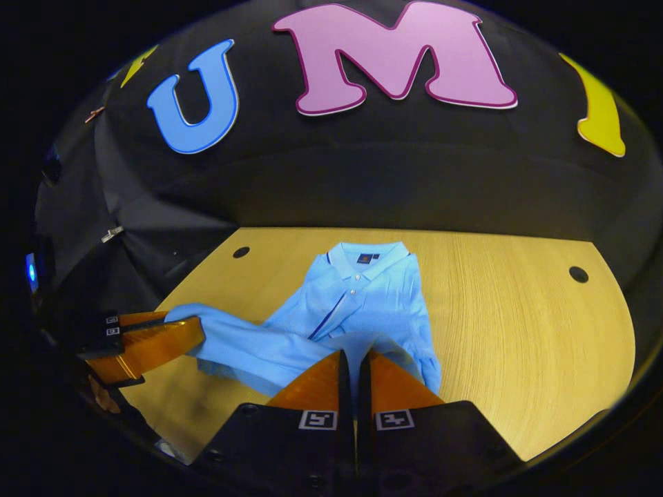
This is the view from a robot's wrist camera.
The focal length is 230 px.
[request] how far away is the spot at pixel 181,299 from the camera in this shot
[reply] approximately 0.458 metres
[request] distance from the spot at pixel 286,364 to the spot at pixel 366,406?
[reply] approximately 0.107 metres
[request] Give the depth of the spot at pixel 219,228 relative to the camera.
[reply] approximately 0.707 metres
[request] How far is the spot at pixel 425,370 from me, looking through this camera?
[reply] approximately 0.225 metres
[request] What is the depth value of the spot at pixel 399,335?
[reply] approximately 0.280 metres
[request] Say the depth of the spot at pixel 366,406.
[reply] approximately 0.071 metres
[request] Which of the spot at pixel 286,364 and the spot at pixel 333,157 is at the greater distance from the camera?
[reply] the spot at pixel 333,157
